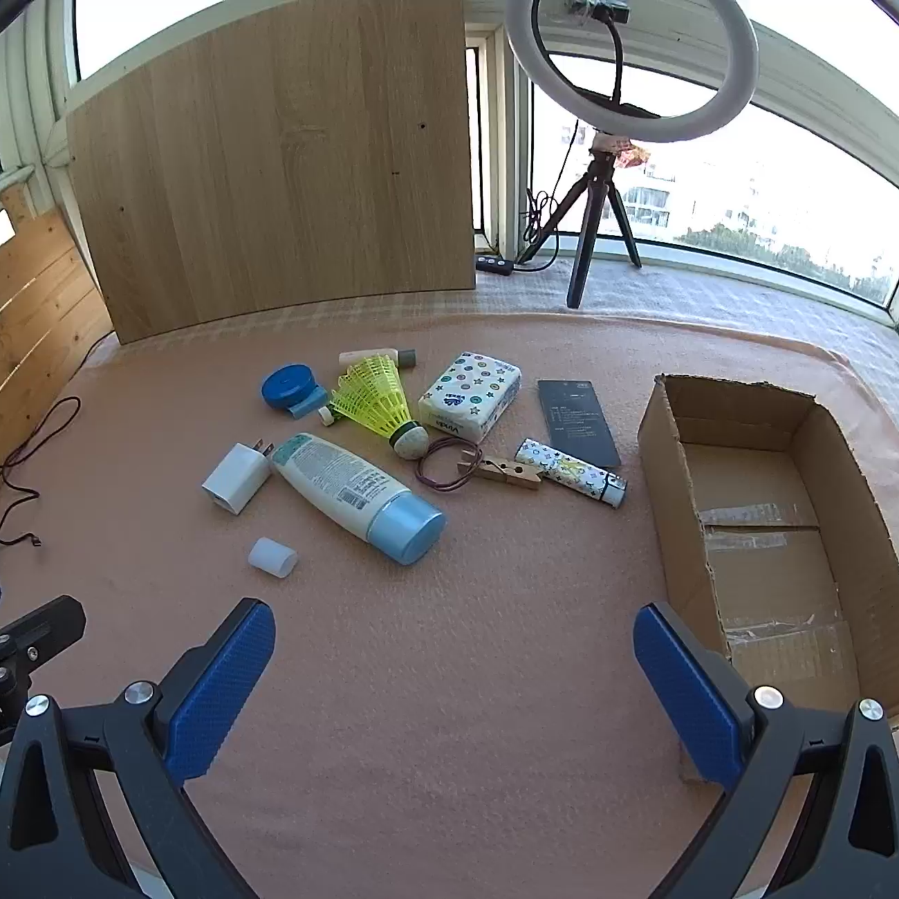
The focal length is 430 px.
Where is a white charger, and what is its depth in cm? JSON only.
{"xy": [236, 476], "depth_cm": 28.7}
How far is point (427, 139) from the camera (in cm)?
34.9
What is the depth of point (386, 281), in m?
0.47
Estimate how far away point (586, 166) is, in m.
0.40
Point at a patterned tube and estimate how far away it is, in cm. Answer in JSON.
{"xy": [571, 472], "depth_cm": 28.8}
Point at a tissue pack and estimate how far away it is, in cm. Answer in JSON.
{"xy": [470, 395], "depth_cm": 31.4}
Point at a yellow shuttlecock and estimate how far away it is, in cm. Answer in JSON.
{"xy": [380, 405], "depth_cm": 30.2}
